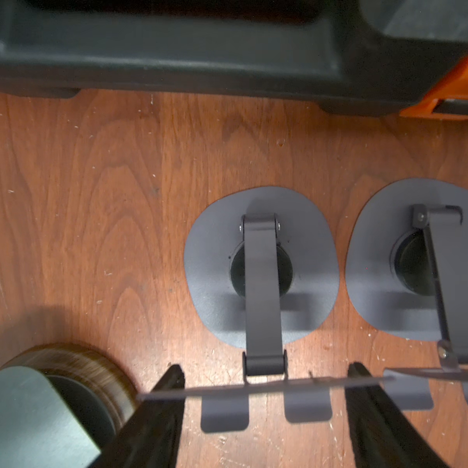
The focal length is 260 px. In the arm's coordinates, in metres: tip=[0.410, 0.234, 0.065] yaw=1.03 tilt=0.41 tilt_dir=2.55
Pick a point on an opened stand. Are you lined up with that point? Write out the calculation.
Opened stand: at (214, 259)
Going straight down, the gripper lands at: (268, 361)
Error right in the picture ~ -0.030 m
Error up in the picture ~ 0.032 m
Picture right, in the arm's axes = (cos(yaw), sin(yaw)) = (cos(1.03), sin(1.03)) = (0.515, 0.857)
Picture up, in the arm's axes = (-sin(yaw), cos(yaw)) = (-0.857, 0.515)
Move = error right * picture right + error up * picture up = -0.030 * (0.515, 0.857) + 0.032 * (-0.857, 0.515) = (-0.043, -0.009) m
Goal = tip + move = (0.410, 0.234) + (-0.043, -0.009) = (0.367, 0.225) m
Length of the move = sqrt((-0.043)**2 + (-0.009)**2) = 0.044 m
Lined up (within 0.02 m)? 0.044 >= 0.02, so no
